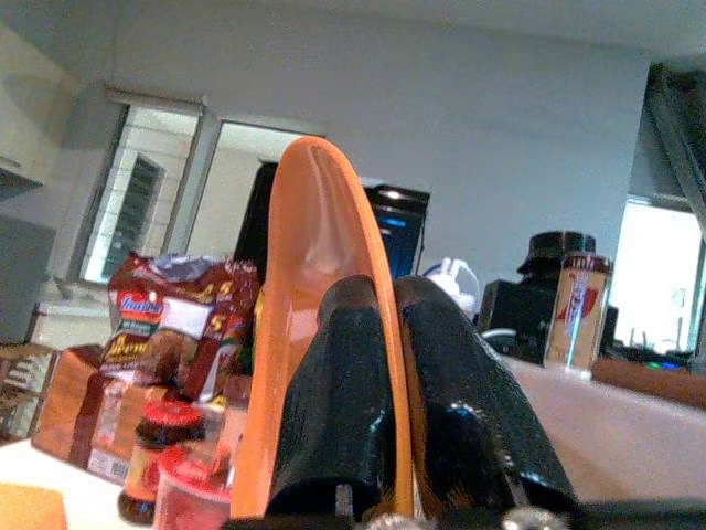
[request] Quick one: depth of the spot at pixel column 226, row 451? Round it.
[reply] I'd estimate 37 cm.
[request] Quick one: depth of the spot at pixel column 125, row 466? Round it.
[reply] I'd estimate 49 cm.
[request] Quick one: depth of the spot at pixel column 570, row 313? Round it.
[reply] I'd estimate 48 cm.
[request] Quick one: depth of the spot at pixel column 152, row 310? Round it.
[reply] I'd estimate 54 cm.
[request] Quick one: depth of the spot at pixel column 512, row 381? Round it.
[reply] I'd estimate 7 cm.
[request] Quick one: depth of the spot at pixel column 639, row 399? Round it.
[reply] I'd estimate 18 cm.
